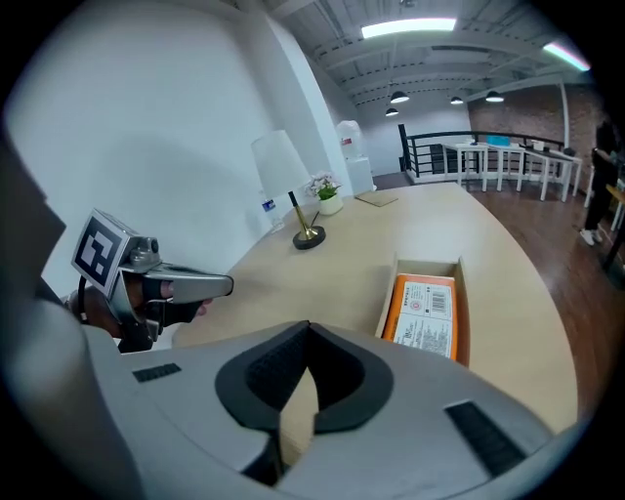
Nearer to camera: the pack located at (424, 311), or the box located at (428, 263)? Reply in plain English.
It looks like the pack is nearer.
Nearer to camera: the spot at (379, 186), or the spot at (407, 219)? Reply in plain English.
It looks like the spot at (407, 219) is nearer.
Nearer to camera: the spot at (405, 271), or the spot at (232, 316)? Reply in plain English.
It looks like the spot at (405, 271) is nearer.
Nearer to camera: the spot at (243, 255), or the spot at (353, 170)? Reply in plain English.
It looks like the spot at (243, 255) is nearer.
